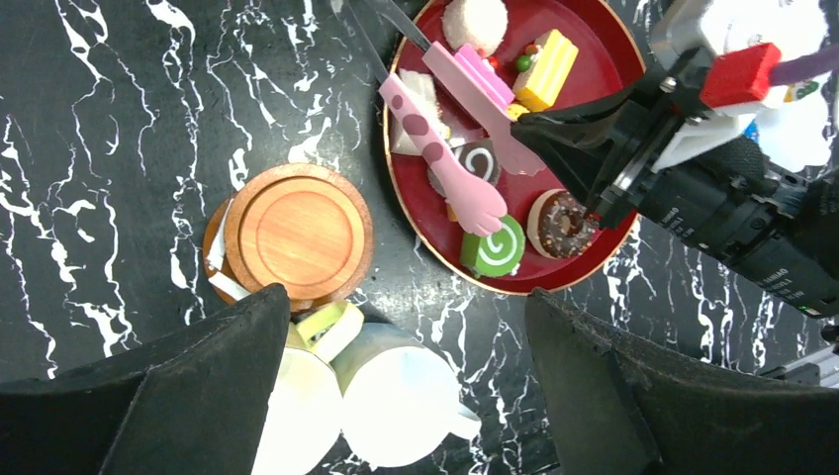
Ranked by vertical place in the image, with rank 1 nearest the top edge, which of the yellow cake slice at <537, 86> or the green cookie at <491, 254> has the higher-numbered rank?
The green cookie
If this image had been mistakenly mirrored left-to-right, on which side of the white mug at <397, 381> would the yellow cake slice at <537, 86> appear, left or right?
Left
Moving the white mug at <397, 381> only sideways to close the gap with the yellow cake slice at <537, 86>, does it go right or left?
Right
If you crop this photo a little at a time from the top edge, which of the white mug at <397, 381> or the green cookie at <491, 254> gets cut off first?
The green cookie
